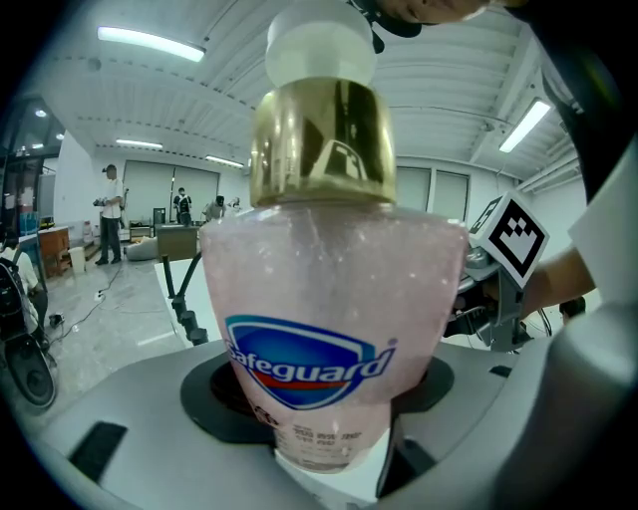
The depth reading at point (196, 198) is 4.40 metres.
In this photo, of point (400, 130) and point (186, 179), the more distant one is point (186, 179).
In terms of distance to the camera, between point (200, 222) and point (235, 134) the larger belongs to point (200, 222).
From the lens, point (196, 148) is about 3.14 metres away.
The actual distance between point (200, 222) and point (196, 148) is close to 2.61 metres.
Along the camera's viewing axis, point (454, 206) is 2.48 metres out.
